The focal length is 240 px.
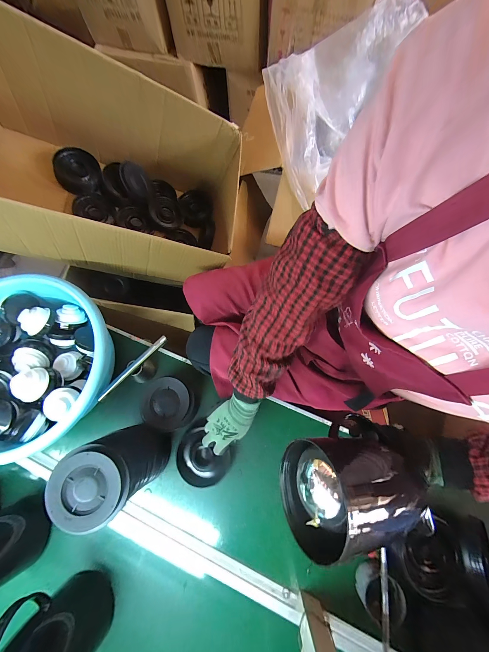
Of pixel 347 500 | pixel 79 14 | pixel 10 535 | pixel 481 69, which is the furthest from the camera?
pixel 79 14

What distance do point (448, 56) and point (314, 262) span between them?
0.173m

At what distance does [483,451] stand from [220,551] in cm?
51.4

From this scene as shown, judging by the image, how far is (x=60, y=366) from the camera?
581 millimetres

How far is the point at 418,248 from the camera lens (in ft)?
0.727

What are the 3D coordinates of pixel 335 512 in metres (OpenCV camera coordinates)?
(0.114, 0.233, 0.301)

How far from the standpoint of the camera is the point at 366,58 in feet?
2.043

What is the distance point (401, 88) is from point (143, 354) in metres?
0.592

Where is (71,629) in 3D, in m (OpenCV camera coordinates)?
(-0.303, 0.530, 0.421)

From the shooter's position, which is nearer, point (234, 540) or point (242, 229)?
point (234, 540)

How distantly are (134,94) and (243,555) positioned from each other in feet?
3.845

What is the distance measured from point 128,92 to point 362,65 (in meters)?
0.634

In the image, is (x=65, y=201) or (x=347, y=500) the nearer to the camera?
(x=347, y=500)

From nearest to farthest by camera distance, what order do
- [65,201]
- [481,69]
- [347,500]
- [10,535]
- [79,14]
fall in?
[481,69] < [347,500] < [10,535] < [65,201] < [79,14]

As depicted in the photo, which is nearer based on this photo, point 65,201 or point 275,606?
point 275,606

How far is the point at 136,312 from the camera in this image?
0.724 m

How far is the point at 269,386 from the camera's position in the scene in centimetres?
44.2

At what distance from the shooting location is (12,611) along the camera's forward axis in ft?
1.280

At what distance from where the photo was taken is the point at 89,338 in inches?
24.38

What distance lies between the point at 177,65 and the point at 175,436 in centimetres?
168.6

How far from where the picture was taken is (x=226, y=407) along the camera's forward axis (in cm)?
49.6

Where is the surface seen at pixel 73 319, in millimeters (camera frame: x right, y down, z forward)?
(-426, -16, 602)

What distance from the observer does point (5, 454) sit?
45.3cm
